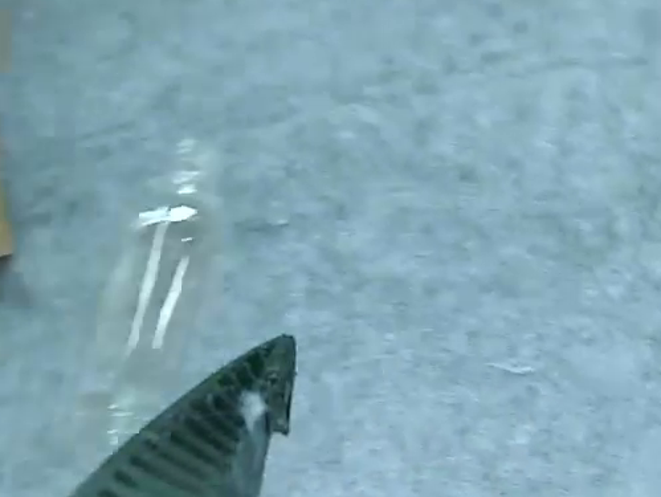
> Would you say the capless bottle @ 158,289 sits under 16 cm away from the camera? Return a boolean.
False
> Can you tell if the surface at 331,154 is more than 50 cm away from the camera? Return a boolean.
False
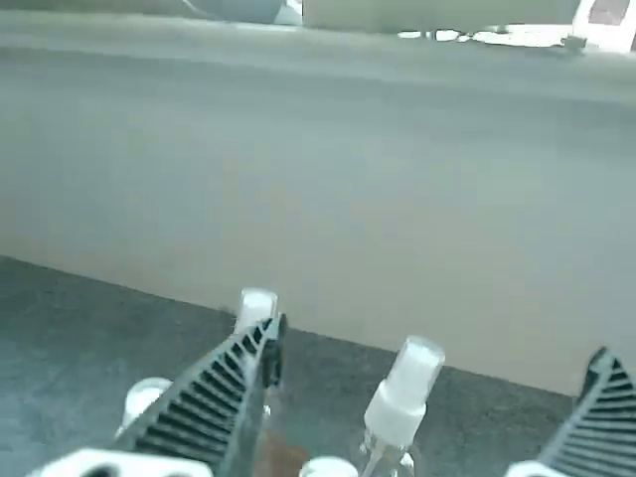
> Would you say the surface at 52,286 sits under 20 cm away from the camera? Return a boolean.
False
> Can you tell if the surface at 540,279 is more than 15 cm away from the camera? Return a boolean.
True
